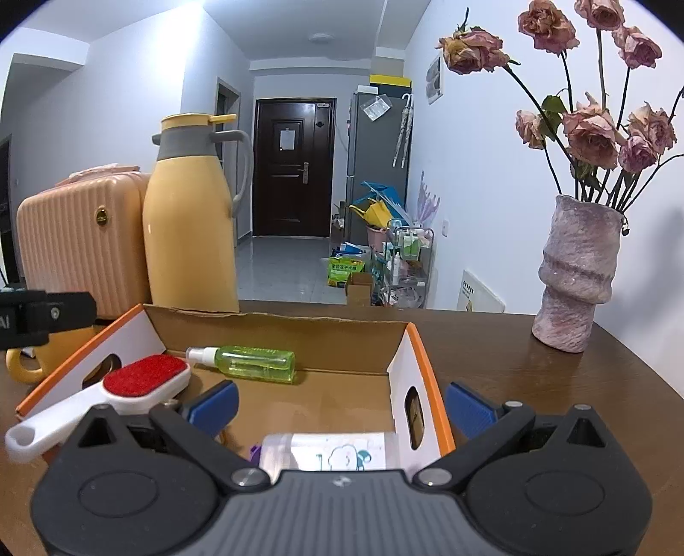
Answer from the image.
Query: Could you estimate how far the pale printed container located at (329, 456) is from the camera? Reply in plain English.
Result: Somewhere near 169 mm.
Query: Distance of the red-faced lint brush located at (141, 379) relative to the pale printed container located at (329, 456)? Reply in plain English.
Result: The distance is about 186 mm.
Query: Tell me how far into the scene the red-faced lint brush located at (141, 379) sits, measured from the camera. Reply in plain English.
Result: 237 mm.
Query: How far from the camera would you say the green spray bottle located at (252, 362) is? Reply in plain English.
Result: It's roughly 331 mm from the lens.
